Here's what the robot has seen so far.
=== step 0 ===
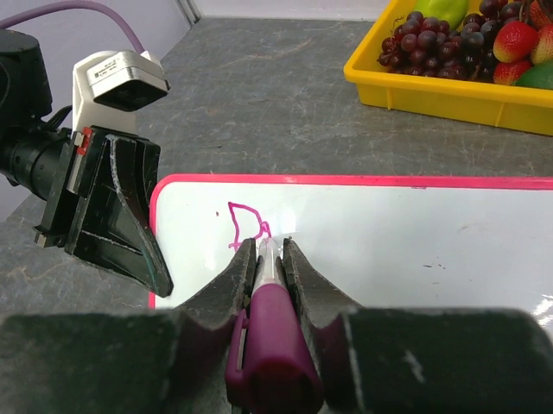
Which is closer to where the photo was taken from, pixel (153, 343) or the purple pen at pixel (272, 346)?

pixel (153, 343)

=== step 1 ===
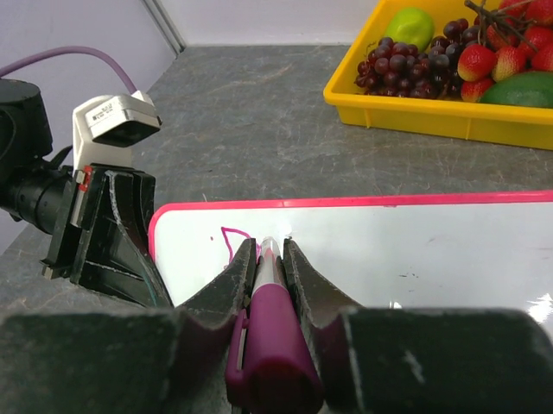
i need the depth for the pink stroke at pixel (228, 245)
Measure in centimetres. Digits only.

24.5

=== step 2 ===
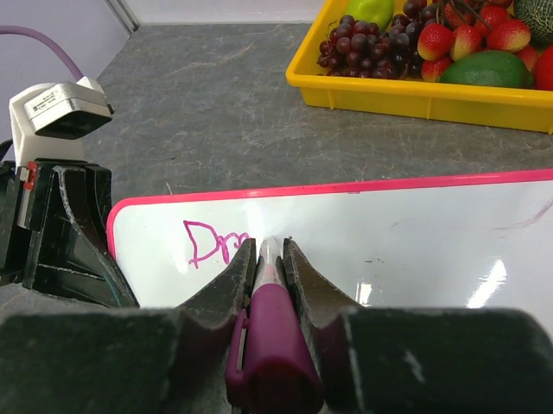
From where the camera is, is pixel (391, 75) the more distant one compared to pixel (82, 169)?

Yes.

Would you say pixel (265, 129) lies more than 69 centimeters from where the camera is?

No.

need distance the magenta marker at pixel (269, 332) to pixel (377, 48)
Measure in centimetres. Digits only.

44.8

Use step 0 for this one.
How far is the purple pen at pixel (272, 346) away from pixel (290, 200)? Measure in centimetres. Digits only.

14.7

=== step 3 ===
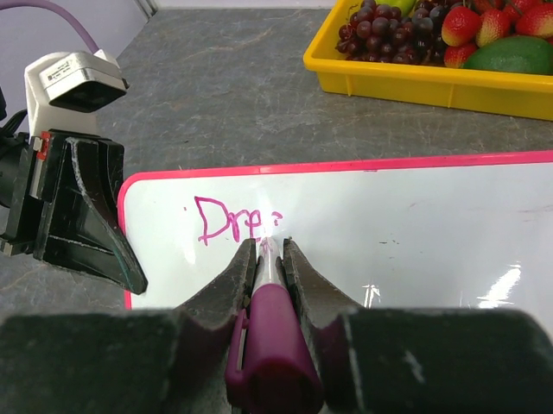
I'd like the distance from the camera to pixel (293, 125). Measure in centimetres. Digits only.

47.1

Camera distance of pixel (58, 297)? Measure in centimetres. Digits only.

44.7

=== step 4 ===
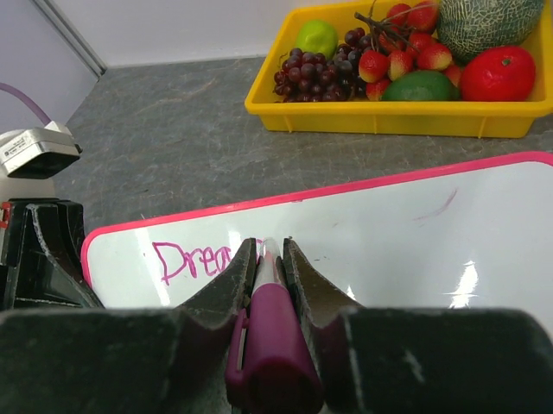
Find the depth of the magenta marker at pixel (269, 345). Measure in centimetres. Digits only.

6.6

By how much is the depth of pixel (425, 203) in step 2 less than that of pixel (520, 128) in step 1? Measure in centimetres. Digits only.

18.0

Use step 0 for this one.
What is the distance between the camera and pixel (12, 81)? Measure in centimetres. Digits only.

24.0

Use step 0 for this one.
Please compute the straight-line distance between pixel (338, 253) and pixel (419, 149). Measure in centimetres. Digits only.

27.2

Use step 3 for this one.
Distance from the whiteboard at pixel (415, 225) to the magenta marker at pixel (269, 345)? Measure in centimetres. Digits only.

13.9

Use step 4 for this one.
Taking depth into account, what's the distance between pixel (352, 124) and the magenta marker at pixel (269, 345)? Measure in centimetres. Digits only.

43.1

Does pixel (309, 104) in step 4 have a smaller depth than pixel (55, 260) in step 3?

No.

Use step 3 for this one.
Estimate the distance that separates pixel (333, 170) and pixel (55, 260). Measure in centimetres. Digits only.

22.1

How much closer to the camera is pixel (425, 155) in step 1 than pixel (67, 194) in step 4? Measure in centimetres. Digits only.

18.0

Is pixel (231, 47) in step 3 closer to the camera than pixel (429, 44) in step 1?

No.

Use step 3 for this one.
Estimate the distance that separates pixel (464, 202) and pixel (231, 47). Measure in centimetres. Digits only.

56.0

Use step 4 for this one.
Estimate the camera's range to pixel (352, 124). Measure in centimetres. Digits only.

45.9

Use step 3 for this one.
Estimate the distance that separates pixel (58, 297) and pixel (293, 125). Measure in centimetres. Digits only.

39.4

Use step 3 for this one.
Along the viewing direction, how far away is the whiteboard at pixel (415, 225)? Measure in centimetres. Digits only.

17.9

